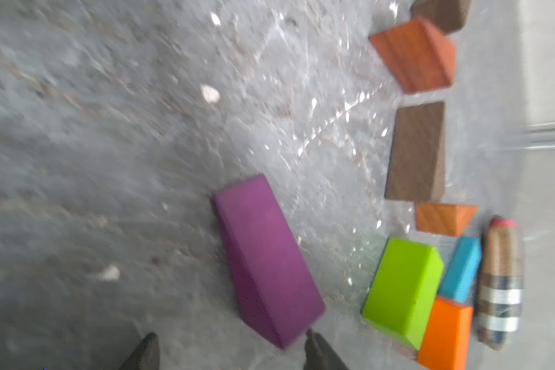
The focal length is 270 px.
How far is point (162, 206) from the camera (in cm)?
9.7
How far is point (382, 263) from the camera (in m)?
0.20
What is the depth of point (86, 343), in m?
0.09
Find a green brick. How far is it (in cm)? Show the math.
Pixel: (407, 280)
Edges: (389, 335), (419, 243)
Span in the image = sqrt((419 - 389)^2 + (335 - 243)^2) = 97 px
Real span: about 6.2 cm
Distance from the camera = focal length * real span / span in the image = 270 * 6.2 / 97 = 17.3 cm
